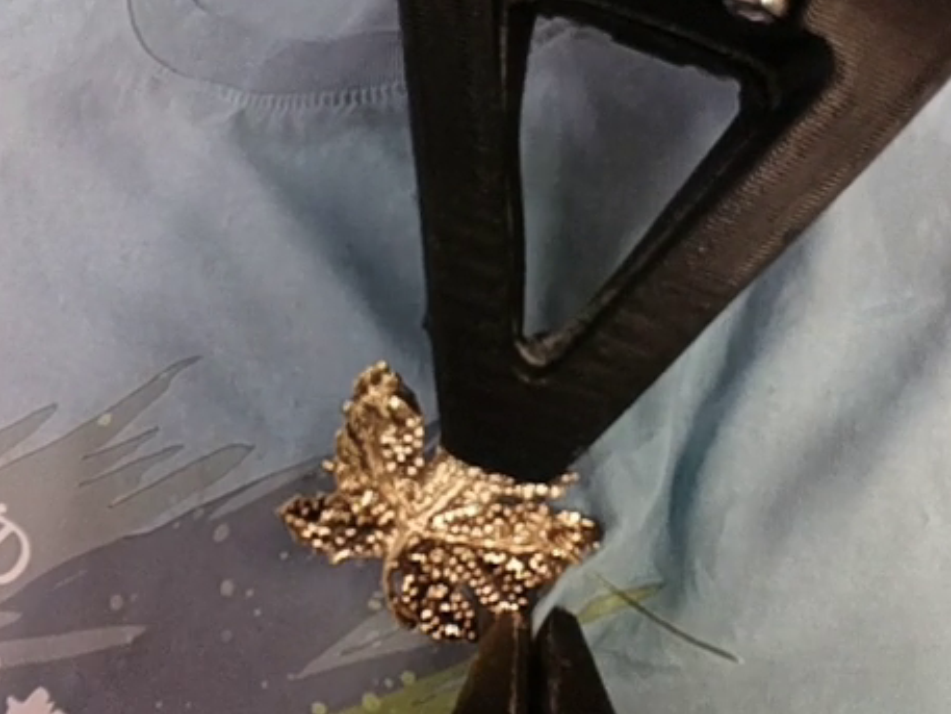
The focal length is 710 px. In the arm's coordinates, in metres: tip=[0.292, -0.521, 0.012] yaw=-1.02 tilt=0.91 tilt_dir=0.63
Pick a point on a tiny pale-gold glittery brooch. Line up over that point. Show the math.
Tiny pale-gold glittery brooch: pixel (465, 538)
Going straight down, the gripper lands at: (539, 637)
Gap right in the picture ≈ -0.008 m
Gap up in the picture ≈ 0.014 m
Picture right, in the arm's axes = (cos(yaw), sin(yaw)) = (cos(-1.02), sin(-1.02)) = (0.523, -0.852)
Picture up, in the arm's axes = (-sin(yaw), cos(yaw)) = (0.852, 0.523)
Move = gap right × picture right + gap up × picture up = -0.008 × (0.523, -0.852) + 0.014 × (0.852, 0.523) = (0.008, 0.014) m
Goal = tip + move = (0.292, -0.521) + (0.008, 0.014) = (0.300, -0.507) m
Length of the move = √(0.008² + 0.014²) = 0.016 m
Already lined up (within 0.02 m)? 0.016 < 0.02, so yes
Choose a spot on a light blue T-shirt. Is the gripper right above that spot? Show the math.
Light blue T-shirt: pixel (900, 558)
Going straight down, the gripper lands at: (539, 637)
Gap right in the picture ≈ 0.059 m
Gap up in the picture ≈ 0.008 m
Picture right, in the arm's axes = (cos(yaw), sin(yaw)) = (cos(-1.02), sin(-1.02)) = (0.523, -0.852)
Picture up, in the arm's axes = (-sin(yaw), cos(yaw)) = (0.852, 0.523)
Move = gap right × picture right + gap up × picture up = 0.059 × (0.523, -0.852) + 0.008 × (0.852, 0.523) = (0.038, -0.046) m
Goal = tip + move = (0.292, -0.521) + (0.038, -0.046) = (0.330, -0.567) m
Length of the move = √(0.038² + (-0.046)²) = 0.060 m
Lined up (within 0.02 m)? 0.060 ≥ 0.02, so no
